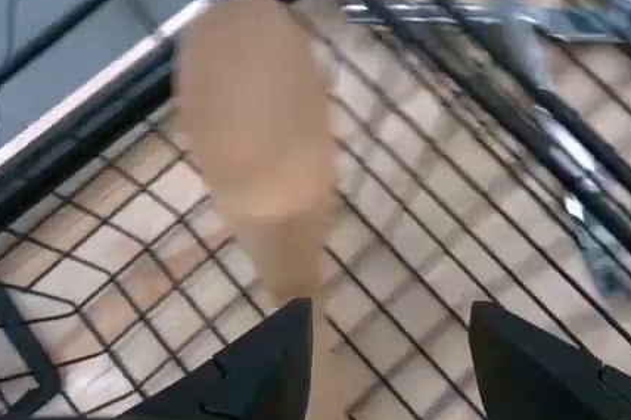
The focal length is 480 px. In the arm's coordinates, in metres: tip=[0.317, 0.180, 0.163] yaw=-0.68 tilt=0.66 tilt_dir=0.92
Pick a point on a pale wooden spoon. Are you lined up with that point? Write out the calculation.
Pale wooden spoon: at (261, 140)
Where the gripper would land if lowered straight down: (376, 371)
Gap right in the picture ≈ -0.039 m
Gap up in the picture ≈ 0.064 m
Picture right, in the arm's axes = (cos(yaw), sin(yaw)) = (cos(-0.68), sin(-0.68)) = (0.778, -0.629)
Picture up, in the arm's axes = (-sin(yaw), cos(yaw)) = (0.629, 0.778)
Move = gap right × picture right + gap up × picture up = -0.039 × (0.778, -0.629) + 0.064 × (0.629, 0.778) = (0.010, 0.074) m
New position = tip + move = (0.317, 0.180) + (0.010, 0.074) = (0.327, 0.254) m
Distance to move = √(0.010² + 0.074²) = 0.075 m
Lined up (within 0.02 m)? 0.075 ≥ 0.02, so no
